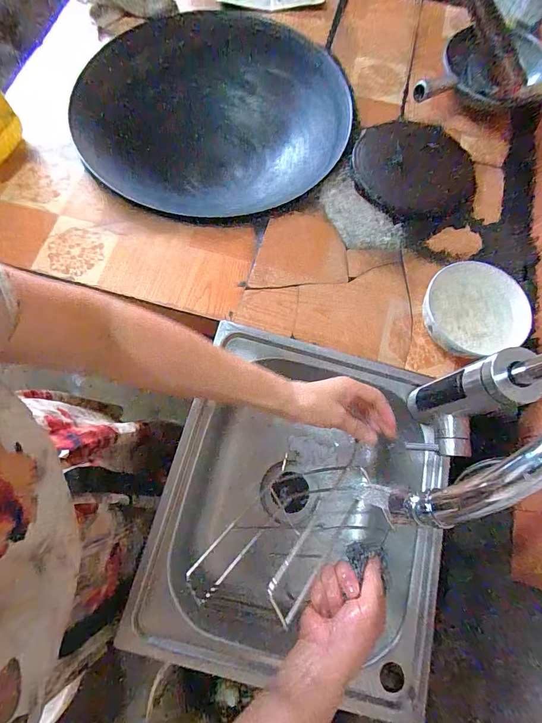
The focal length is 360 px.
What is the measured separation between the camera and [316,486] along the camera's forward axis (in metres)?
0.649

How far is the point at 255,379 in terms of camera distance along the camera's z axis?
390 millimetres

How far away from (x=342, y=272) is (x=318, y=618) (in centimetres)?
48.8

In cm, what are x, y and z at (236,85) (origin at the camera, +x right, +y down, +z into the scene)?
(-8.2, -64.8, 83.6)

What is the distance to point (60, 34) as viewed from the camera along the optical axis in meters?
0.886

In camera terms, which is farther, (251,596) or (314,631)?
(251,596)

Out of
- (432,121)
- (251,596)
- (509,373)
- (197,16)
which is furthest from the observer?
(197,16)

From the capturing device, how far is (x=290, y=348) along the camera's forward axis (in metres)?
0.553

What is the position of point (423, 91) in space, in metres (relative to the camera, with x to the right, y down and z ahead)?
(0.279, -0.494, 0.652)

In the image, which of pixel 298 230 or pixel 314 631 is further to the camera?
pixel 298 230

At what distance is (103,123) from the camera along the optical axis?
0.789 meters

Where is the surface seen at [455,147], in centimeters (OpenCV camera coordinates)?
(35.9, -41.7, 69.3)

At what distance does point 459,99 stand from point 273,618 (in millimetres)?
930

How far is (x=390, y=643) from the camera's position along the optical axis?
450mm

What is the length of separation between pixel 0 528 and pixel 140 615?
31.7 cm

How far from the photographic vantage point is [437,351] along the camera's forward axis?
0.574m

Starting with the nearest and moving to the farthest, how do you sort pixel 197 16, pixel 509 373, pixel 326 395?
pixel 509 373 → pixel 326 395 → pixel 197 16

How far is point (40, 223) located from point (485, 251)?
791mm

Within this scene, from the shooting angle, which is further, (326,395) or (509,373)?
(326,395)

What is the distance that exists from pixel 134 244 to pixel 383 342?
1.493 ft

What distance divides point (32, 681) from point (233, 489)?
1.493 feet

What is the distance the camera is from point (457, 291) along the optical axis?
21.62 inches

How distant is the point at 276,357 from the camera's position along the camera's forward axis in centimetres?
55.5
